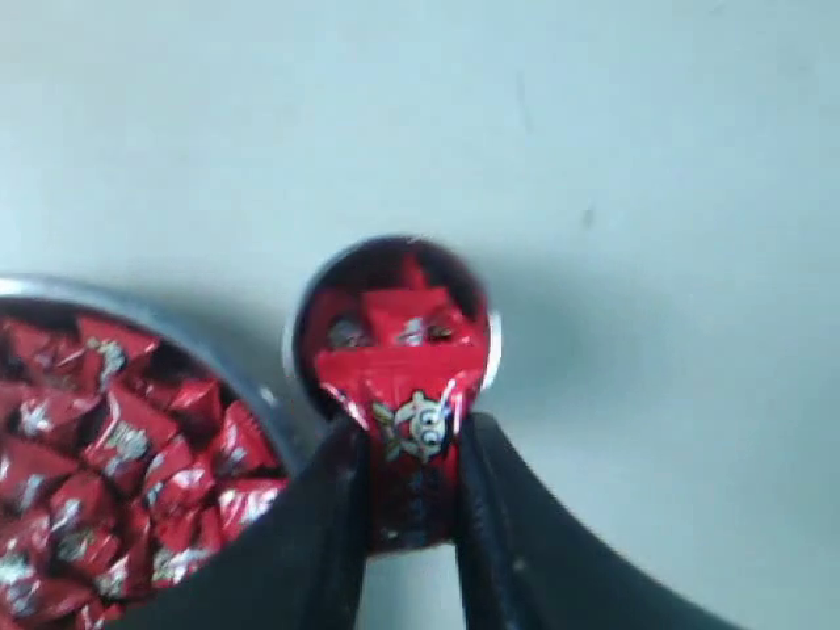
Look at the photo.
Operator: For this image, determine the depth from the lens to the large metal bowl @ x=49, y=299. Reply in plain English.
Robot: The distance between the lens and the large metal bowl @ x=49, y=299 is 0.228 m.
